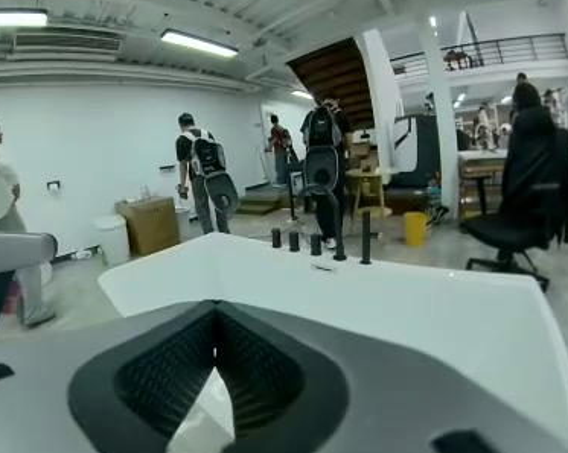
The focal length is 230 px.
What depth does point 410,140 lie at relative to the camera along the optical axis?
3110 mm

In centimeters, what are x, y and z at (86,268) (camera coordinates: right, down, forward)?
(-221.1, 58.0, 202.9)

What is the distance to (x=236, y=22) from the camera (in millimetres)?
2130

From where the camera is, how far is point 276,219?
11.584 ft

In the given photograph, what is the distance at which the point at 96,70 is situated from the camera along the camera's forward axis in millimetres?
1763

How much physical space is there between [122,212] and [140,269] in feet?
6.75

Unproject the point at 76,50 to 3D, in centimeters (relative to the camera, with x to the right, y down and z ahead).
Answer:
(-217.2, -193.9, 139.5)

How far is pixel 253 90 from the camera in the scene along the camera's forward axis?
4179mm

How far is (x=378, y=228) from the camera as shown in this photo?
275.8 centimetres

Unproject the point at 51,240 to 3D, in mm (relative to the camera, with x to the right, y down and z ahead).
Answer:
(-175, 19, 121)

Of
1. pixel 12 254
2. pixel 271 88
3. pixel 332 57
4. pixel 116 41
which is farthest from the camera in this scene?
pixel 271 88

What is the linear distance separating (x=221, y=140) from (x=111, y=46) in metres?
2.57

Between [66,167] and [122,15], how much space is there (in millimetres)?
2001

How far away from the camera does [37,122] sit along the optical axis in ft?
5.08

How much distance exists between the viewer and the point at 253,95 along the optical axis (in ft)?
15.23

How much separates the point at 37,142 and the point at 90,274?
5.922 ft

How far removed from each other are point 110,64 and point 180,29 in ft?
3.33

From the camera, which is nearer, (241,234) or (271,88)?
(241,234)

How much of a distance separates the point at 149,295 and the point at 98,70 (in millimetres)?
2838

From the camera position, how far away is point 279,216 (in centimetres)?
370.5

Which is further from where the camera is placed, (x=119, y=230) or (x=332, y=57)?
(x=332, y=57)

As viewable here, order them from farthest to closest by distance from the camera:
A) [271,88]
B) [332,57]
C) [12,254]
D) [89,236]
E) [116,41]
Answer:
1. [271,88]
2. [332,57]
3. [89,236]
4. [116,41]
5. [12,254]

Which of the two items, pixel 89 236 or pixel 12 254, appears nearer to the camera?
pixel 12 254
